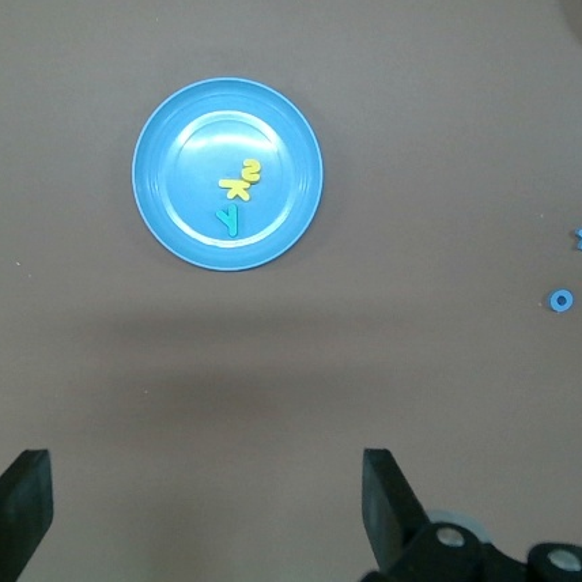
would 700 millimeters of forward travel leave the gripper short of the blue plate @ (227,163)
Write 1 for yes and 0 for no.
0
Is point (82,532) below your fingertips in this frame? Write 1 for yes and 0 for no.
1.
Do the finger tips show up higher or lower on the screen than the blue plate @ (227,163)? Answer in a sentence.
The finger tips are lower in the photo.
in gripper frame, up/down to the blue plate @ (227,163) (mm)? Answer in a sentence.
The TCP, moving up or down in the tool frame to center on the blue plate @ (227,163), needs to go 131 millimeters up.
